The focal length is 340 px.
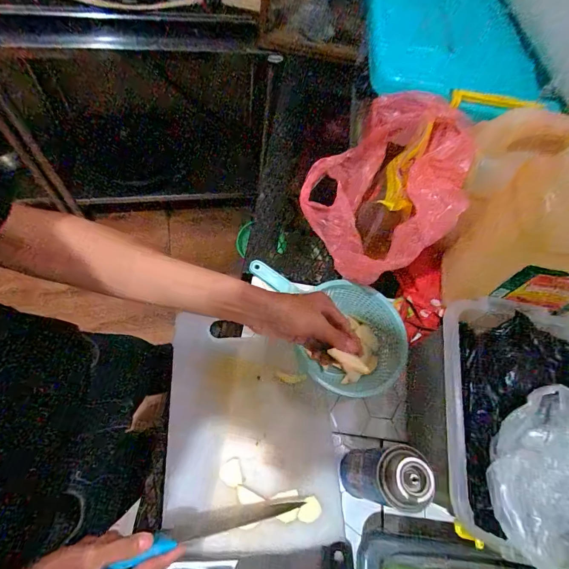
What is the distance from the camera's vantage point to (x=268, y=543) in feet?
1.504

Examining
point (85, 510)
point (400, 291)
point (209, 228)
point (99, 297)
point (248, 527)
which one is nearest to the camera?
point (85, 510)

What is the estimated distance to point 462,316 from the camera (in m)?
0.476

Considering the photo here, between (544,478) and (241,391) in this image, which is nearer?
(544,478)

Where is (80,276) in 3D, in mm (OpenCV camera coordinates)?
(-202, -8, 334)

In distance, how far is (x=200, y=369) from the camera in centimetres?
56.2

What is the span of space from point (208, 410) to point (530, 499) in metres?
0.415

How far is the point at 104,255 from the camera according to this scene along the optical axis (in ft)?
1.072

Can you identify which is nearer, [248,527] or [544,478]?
[544,478]

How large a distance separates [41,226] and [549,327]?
608 millimetres

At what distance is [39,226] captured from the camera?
0.310m

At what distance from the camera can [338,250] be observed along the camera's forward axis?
0.558 m

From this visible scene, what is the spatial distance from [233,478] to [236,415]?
0.289 feet

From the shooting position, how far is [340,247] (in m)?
0.557

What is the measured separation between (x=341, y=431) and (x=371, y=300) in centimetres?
21.8

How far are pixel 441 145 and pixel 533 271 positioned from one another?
198 millimetres

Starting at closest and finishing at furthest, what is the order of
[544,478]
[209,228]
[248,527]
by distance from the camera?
1. [544,478]
2. [248,527]
3. [209,228]

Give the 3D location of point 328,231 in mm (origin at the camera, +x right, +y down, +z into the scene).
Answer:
(73, -89, 560)

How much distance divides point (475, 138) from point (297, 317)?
1.132ft

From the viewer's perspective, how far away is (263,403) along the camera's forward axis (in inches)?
21.49

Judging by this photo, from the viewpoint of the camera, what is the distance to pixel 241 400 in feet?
1.799

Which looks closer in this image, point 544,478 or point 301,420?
point 544,478

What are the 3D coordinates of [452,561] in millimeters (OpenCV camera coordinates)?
(191, 313, 381)
